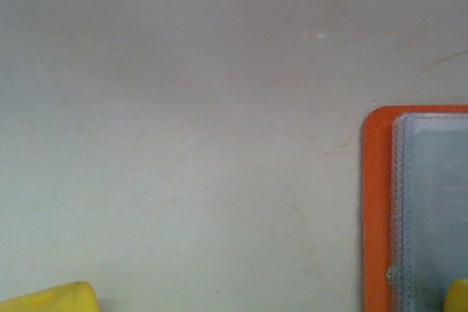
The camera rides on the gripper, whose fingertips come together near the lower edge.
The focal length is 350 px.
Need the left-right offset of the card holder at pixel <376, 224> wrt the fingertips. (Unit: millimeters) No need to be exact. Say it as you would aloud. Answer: thirty-two millimetres to the right
